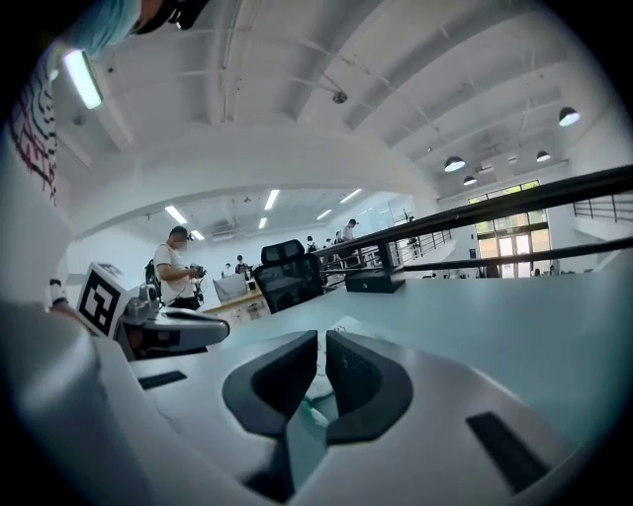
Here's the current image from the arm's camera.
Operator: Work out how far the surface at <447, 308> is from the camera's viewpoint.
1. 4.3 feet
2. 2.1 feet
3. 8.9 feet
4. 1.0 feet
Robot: 4
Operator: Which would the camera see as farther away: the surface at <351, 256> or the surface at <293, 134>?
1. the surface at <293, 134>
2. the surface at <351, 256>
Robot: 2
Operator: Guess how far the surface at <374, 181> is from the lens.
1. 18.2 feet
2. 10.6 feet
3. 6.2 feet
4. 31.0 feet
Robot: 2
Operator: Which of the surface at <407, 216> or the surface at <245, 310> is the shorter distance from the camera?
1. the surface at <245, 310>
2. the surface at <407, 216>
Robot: 1
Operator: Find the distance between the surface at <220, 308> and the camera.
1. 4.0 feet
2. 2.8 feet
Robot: 1
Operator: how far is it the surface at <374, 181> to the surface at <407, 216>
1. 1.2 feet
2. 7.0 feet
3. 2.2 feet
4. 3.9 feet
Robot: 2
